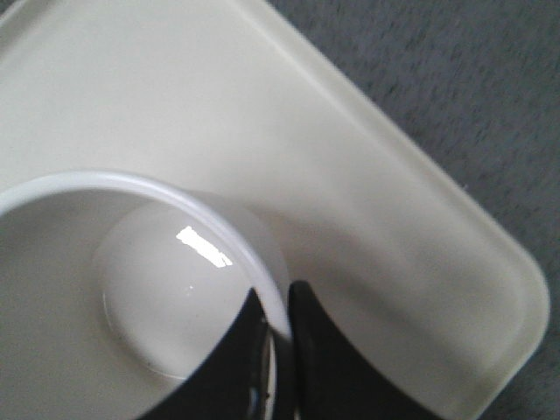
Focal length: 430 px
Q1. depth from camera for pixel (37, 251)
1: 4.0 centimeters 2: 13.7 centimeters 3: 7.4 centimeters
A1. 2: 13.7 centimeters

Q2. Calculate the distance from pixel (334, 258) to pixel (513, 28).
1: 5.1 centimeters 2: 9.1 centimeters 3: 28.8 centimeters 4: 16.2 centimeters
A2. 4: 16.2 centimeters

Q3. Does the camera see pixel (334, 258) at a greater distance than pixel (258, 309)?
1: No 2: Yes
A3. 2: Yes

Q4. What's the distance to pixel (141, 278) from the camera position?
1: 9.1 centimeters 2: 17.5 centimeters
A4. 2: 17.5 centimeters

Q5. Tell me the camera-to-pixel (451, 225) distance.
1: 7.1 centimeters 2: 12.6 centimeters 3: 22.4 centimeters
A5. 3: 22.4 centimeters

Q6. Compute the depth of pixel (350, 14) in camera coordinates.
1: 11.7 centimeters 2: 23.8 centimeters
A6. 2: 23.8 centimeters

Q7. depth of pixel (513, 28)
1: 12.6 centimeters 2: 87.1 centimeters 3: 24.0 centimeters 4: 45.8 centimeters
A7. 3: 24.0 centimeters

